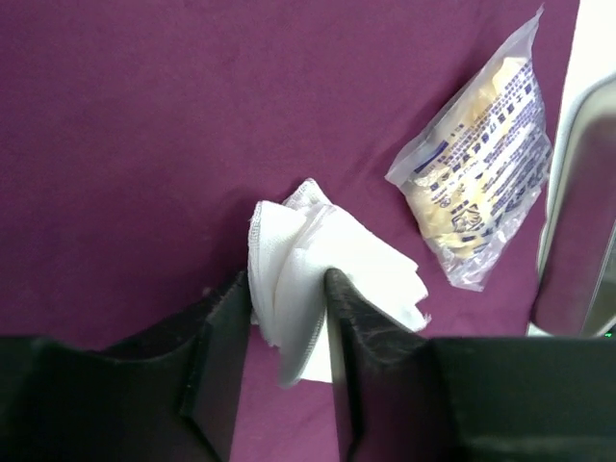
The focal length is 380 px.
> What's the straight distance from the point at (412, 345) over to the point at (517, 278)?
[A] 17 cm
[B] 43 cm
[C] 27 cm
[C]
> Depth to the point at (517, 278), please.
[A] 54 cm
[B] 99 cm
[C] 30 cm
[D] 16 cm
[C]
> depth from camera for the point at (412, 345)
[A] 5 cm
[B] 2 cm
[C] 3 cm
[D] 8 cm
[D]
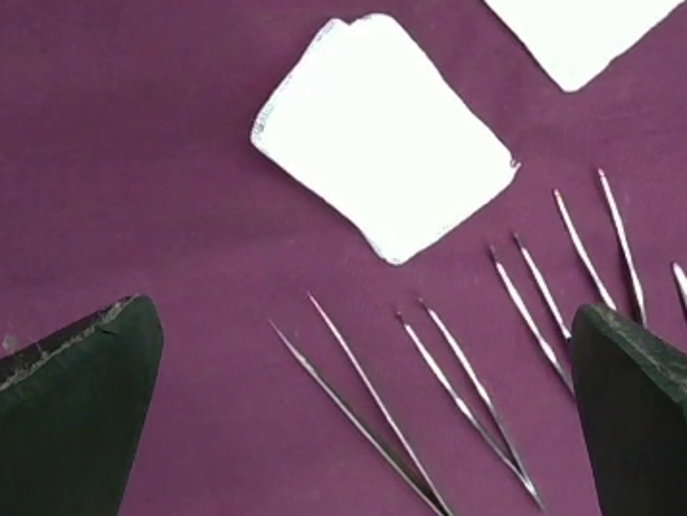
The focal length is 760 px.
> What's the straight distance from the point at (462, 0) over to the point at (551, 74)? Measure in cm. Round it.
4 cm
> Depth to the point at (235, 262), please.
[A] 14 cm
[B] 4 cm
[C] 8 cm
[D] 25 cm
[D]
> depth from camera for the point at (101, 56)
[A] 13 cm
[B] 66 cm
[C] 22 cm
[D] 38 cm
[C]
